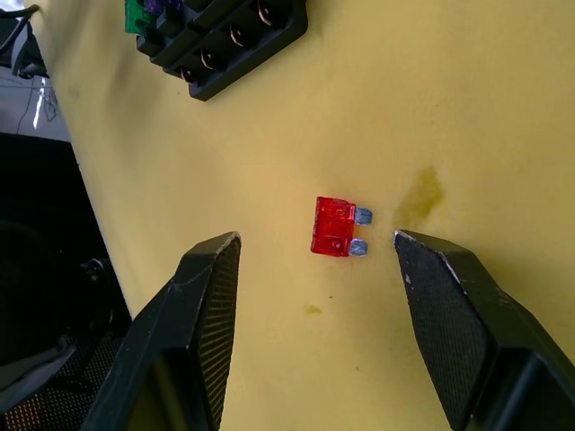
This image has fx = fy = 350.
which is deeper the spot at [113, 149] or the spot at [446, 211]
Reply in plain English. I'd go with the spot at [113, 149].
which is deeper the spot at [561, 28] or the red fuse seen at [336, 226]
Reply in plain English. I'd go with the red fuse seen at [336, 226].
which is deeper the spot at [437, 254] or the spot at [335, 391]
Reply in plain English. I'd go with the spot at [335, 391].
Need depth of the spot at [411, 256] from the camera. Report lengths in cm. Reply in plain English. Depth: 9.8 centimetres.
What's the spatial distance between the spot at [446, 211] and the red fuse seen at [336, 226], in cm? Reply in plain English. Close to 3.2 centimetres.
